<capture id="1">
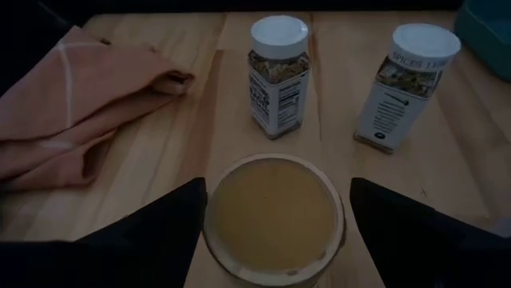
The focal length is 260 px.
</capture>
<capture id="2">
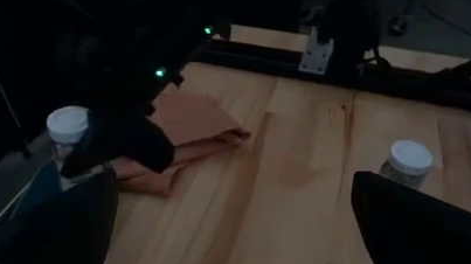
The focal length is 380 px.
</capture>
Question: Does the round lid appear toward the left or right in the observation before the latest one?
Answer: right

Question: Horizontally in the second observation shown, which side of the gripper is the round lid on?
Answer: right

